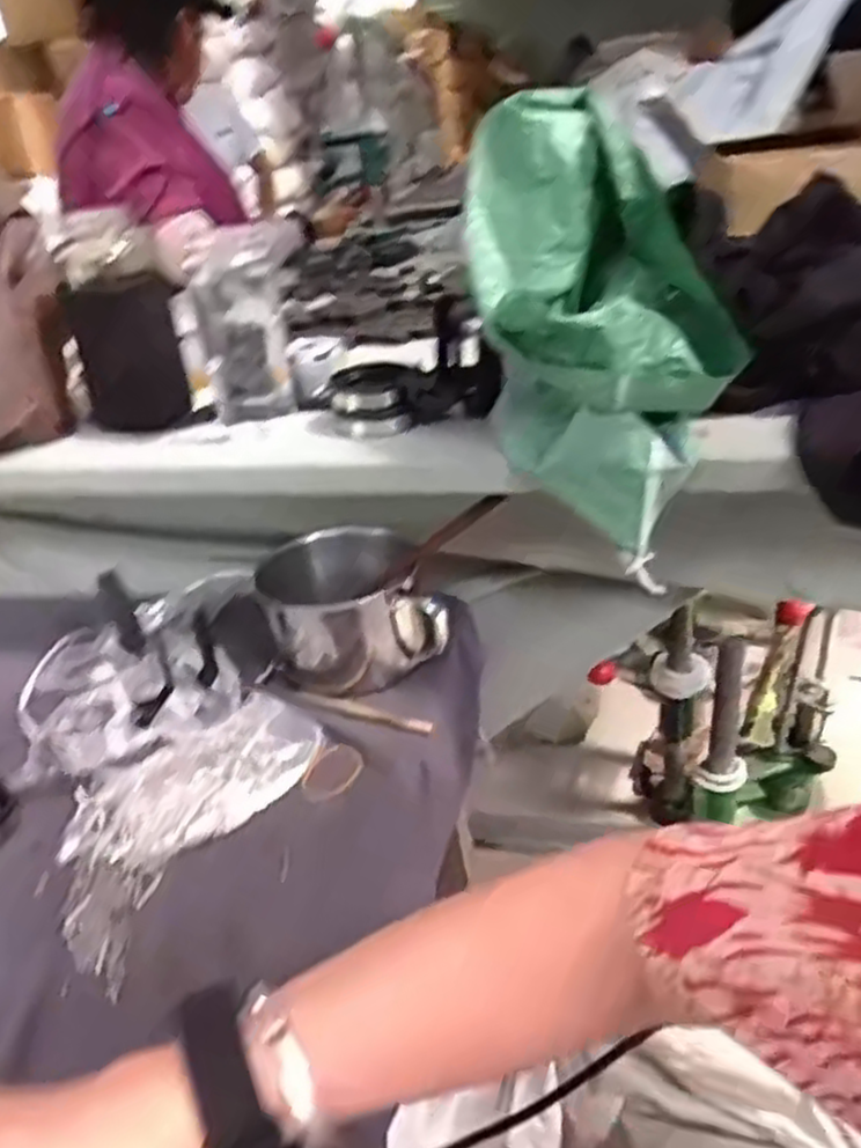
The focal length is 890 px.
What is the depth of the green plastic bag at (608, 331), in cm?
61.5
